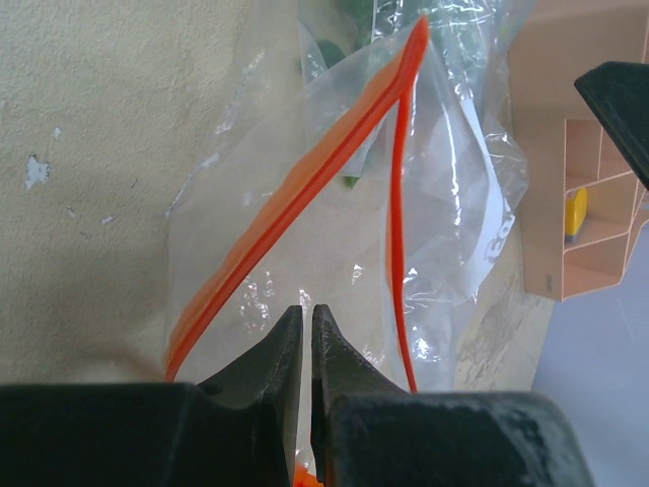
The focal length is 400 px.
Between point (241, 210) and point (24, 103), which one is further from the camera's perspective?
point (241, 210)

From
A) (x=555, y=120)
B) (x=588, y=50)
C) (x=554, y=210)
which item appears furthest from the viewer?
(x=554, y=210)

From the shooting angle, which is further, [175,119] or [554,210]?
[554,210]

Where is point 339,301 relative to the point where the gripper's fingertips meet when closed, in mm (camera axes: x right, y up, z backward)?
(14, -6, -73)

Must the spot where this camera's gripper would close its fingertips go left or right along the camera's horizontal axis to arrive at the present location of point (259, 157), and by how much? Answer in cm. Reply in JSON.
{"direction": "left", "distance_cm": 2.1}

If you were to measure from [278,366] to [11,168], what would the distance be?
0.292ft

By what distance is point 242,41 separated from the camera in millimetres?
145

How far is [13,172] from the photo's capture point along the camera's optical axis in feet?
0.344

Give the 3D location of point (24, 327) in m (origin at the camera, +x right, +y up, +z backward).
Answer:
(-0.089, -0.023, -0.114)

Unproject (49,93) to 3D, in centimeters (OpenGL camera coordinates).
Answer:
(-7.7, 4.2, -10.7)

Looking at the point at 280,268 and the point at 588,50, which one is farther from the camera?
the point at 588,50

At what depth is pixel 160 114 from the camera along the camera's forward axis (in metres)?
0.129

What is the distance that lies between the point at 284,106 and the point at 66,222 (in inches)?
3.64

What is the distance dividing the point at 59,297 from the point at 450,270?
9.59 inches

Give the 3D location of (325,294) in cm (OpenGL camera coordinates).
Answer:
(-0.2, -2.5, -21.0)

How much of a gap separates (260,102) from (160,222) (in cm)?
6.1

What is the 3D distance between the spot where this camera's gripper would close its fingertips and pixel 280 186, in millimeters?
58

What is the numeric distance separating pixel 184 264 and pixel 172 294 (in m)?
0.012

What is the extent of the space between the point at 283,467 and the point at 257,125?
127mm

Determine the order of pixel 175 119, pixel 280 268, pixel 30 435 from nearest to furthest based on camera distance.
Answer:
pixel 30 435
pixel 175 119
pixel 280 268

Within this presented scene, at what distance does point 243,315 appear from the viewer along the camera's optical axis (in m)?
0.173

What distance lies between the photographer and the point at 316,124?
0.179 m

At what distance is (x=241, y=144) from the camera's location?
0.154 meters

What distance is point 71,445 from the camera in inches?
1.17

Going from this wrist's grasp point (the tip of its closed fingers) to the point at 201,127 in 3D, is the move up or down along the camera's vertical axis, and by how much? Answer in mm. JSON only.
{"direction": "up", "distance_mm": 68}

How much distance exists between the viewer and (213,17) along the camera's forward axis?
0.135 metres

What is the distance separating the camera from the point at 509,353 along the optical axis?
505 millimetres
